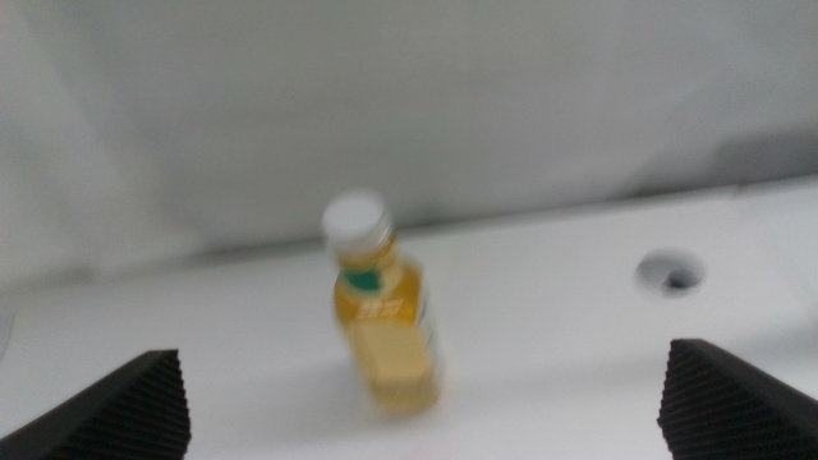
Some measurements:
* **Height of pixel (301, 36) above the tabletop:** 22 centimeters.
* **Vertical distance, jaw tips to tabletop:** 32 centimeters.
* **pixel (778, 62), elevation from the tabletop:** 10 centimeters.
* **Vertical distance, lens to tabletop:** 43 centimeters.
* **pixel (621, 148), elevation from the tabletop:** 3 centimeters.
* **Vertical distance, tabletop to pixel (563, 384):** 0 centimeters.
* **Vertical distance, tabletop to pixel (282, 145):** 12 centimeters.
